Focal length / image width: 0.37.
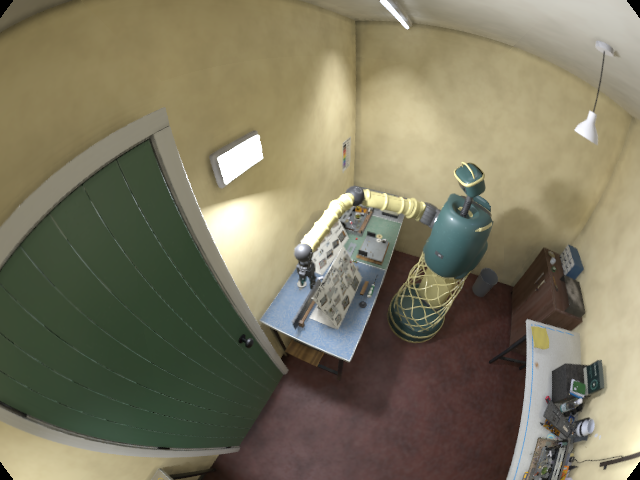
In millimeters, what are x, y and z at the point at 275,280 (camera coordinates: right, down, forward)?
(-283, 258, 1460)

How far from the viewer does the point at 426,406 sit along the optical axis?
149.5cm

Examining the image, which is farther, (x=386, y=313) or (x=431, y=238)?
(x=386, y=313)

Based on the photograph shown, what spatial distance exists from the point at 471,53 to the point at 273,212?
74.19 inches

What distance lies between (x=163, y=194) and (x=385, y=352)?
6.786ft

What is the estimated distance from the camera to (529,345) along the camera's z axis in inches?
42.25

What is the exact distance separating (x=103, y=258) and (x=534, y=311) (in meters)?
2.790

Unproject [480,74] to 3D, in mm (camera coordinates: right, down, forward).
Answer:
(1235, -1273, 1183)

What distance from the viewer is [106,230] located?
1.246 feet

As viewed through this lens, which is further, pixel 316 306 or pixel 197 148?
pixel 316 306

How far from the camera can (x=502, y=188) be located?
5.507 ft

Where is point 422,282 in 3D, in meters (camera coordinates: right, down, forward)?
(0.922, 0.382, 1.951)

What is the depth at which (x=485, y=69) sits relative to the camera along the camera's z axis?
1.133 metres

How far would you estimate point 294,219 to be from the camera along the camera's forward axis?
4.823 feet

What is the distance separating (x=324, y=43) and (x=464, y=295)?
2702 millimetres

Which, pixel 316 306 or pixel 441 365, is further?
pixel 441 365

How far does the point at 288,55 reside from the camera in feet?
2.885

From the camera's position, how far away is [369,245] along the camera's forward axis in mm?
1763

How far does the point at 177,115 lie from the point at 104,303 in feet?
1.866

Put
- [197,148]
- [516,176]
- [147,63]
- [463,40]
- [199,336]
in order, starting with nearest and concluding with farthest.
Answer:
1. [147,63]
2. [197,148]
3. [199,336]
4. [463,40]
5. [516,176]

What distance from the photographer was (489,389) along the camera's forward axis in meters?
1.467

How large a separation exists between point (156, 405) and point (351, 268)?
1.309 metres

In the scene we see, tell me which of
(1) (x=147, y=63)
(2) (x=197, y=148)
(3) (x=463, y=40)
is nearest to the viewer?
(1) (x=147, y=63)
